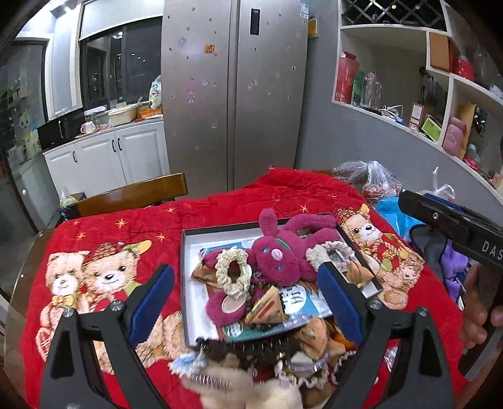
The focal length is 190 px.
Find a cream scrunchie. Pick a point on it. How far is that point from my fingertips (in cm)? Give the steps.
Where the fingertips would meet: at (246, 261), depth ≈ 13.1 cm
Cream scrunchie: at (236, 288), depth ≈ 24.0 cm
Forward = object depth - fingertip depth = 24.0 - 13.1 = 10.9 cm
Right of the fingertips ≈ -1.3 cm
Down from the fingertips ≈ 6.8 cm
Total distance = sqrt(forward^2 + right^2 + down^2) = sqrt(10.9^2 + (-1.3)^2 + 6.8^2) = 12.9 cm
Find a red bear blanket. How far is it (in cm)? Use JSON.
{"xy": [96, 259], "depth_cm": 30.7}
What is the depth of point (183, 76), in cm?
84.9
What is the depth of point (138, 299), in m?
0.073
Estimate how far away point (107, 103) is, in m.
1.367
